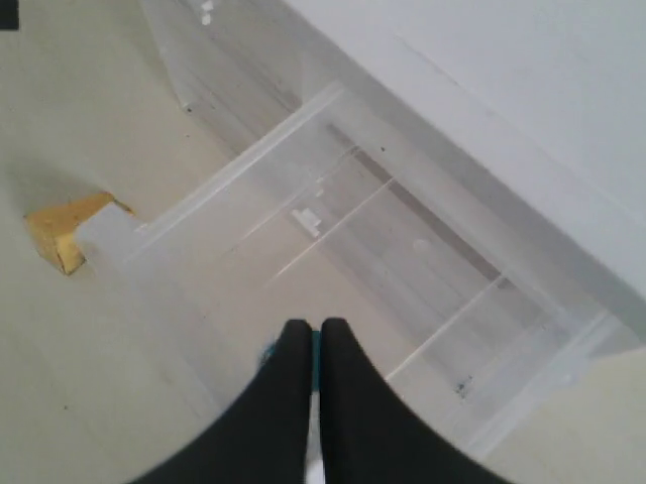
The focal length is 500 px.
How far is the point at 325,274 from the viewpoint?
38.9cm

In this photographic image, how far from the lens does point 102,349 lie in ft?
1.203

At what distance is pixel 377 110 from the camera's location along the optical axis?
18.8 cm

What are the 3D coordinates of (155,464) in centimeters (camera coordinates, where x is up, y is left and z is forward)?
(-16.4, 11.1, 33.6)

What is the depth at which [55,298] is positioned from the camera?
0.382m

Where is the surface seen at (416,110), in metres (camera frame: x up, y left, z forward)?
(0.038, -0.032, 0.170)

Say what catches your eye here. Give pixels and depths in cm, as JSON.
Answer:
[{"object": "yellow sponge", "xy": [66, 230], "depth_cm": 36.3}, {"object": "bottle", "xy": [316, 357], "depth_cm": 10.0}]

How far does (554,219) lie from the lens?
0.151 meters

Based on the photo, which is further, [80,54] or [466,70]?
[80,54]

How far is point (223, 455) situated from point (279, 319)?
0.314m

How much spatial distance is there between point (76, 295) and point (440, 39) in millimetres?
329

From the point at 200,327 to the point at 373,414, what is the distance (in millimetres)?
310

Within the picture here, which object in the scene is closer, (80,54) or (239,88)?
(239,88)

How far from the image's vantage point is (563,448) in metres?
0.340

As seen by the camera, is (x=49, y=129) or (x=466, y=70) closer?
(x=466, y=70)

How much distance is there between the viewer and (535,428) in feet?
1.132

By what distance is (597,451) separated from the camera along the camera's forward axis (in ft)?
1.113

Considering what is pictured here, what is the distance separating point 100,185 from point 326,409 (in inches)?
15.15
